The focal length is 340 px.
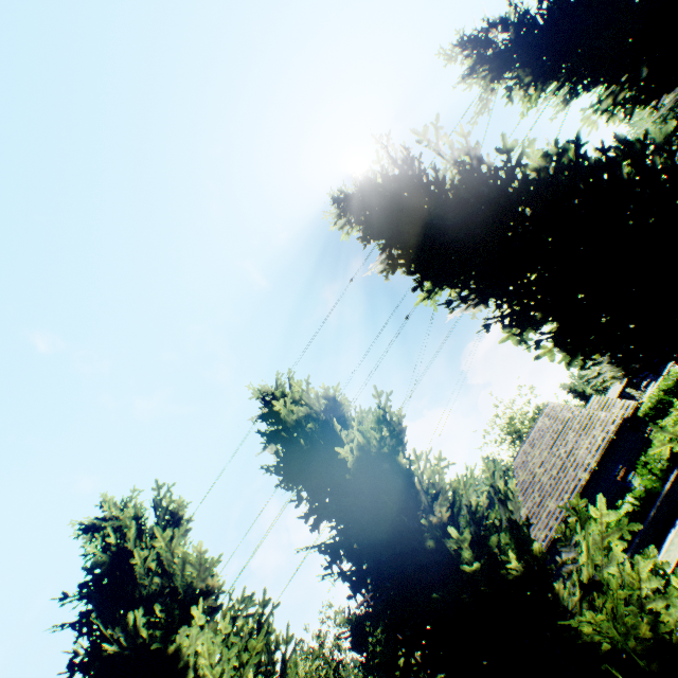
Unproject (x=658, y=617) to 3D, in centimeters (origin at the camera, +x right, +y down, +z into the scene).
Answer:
(308, 269, 327)

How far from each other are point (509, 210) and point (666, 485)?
19.1 meters

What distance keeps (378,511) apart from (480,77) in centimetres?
1111

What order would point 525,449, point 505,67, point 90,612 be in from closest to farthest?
point 90,612 → point 505,67 → point 525,449

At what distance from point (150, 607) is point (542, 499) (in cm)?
2318

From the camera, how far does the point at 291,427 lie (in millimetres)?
6801

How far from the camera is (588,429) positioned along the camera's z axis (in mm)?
22250

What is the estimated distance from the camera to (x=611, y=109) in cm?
759

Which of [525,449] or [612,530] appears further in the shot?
[525,449]

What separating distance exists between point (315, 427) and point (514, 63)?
1062 cm

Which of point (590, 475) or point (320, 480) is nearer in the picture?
point (320, 480)

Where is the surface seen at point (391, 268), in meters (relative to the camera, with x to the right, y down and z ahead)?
(1.08, -1.45, 7.00)

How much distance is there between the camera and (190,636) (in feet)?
21.0

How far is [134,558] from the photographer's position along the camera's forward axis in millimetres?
7289

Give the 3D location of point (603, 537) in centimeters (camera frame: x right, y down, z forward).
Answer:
(348, 262, 447)

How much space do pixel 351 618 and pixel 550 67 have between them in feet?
285

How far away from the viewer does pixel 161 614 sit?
6.84 m

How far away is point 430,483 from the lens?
17.9 ft

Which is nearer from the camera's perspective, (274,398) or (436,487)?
(436,487)

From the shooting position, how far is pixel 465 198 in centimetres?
620

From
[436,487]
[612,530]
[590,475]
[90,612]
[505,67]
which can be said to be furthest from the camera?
[590,475]

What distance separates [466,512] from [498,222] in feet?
17.5

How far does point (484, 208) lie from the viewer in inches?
259
